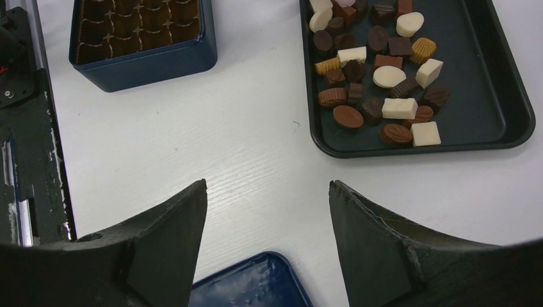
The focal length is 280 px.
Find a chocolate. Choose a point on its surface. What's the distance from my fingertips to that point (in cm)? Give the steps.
Where the fingertips would meet: at (267, 185), depth ≈ 15.0 cm
Chocolate: at (378, 70), depth ≈ 34.0 cm
Forward = object depth − fingertip depth = 34.0 − 15.0 = 19.0 cm
Right of the fingertips ≈ 13.5 cm
Down from the fingertips ≈ -12.0 cm
Straight-line distance = √(forward² + right² + down²) = √(19.0² + 13.5² + (-12.0)²) = 26.2 cm
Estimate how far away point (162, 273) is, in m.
0.09
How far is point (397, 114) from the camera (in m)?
0.32
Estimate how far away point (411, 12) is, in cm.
36.7
